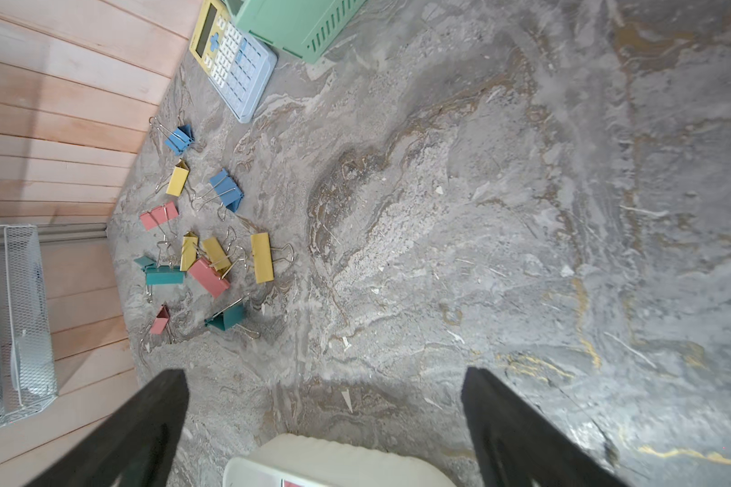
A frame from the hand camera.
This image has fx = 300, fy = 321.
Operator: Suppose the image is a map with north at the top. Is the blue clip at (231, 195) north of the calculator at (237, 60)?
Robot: No.
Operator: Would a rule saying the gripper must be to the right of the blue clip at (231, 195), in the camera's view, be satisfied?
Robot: Yes.
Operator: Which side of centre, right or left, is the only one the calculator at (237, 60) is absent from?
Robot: Right.
